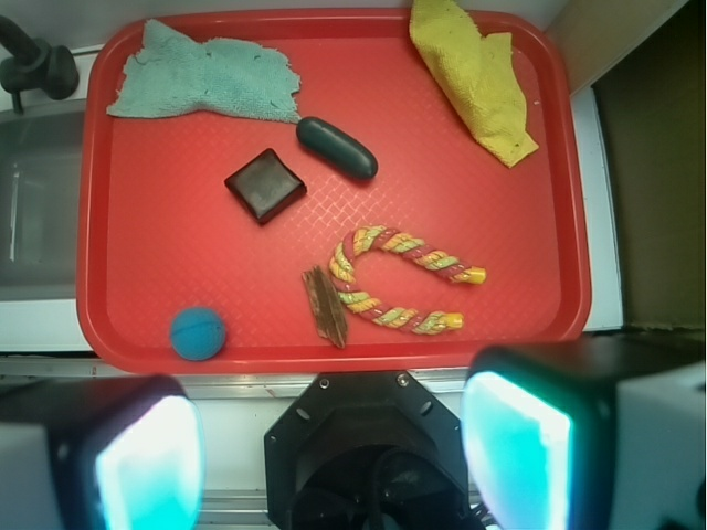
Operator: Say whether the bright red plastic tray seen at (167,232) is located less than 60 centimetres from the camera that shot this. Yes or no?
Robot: yes
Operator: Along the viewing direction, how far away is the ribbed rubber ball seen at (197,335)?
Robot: roughly 26.1 centimetres
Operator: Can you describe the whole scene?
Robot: A red tray sits on a light surface beside a grey basin, with a teal cloth and a yellow cloth along its far edge. Also on it are a dark rounded capsule shape, a dark brown square block, a blue ball, a brown bark-like piece and a curved, twisted multicoloured piece. Parts of a black gripper with glowing cyan-white areas fill the bottom of the view.
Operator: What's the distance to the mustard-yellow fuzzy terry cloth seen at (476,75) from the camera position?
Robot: roughly 28.0 centimetres
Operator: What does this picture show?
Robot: It shows a red tray holding two cloths and a handful of small objects, seen from above with a gripper's fingers at the bottom of the view.
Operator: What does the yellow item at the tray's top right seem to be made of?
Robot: It seems to be made of soft fabric, like a cleaning cloth.
